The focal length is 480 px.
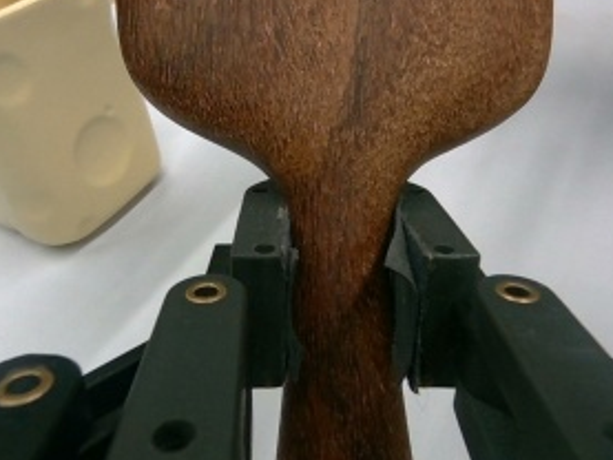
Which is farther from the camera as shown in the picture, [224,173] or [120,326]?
[224,173]

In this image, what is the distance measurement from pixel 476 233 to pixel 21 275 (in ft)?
0.726

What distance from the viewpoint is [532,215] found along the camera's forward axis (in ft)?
0.781

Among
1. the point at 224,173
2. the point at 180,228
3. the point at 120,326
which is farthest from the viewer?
the point at 224,173

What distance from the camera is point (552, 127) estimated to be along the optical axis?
285 mm

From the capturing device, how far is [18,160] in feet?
0.637

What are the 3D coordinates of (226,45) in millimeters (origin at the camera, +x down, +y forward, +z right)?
(-30, 79, -13)

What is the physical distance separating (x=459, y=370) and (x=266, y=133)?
0.161 feet

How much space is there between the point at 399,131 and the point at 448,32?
18mm

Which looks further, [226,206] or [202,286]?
[226,206]

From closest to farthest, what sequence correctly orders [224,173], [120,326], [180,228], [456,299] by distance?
[456,299] < [120,326] < [180,228] < [224,173]

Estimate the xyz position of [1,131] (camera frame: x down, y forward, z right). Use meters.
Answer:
(-0.038, 0.184, -0.118)

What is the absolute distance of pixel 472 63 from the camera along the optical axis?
0.081 meters

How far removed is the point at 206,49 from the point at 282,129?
18mm

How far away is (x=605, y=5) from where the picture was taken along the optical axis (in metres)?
0.388

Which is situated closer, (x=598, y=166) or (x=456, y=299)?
(x=456, y=299)

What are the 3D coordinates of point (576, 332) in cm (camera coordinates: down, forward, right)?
(1.3, 6.2, 3.5)

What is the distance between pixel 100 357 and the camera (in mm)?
196

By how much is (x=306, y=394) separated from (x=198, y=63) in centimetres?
5.9

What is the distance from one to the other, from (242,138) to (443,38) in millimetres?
37

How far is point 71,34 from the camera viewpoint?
0.624 ft

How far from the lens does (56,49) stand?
0.187 metres

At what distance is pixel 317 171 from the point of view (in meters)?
0.081
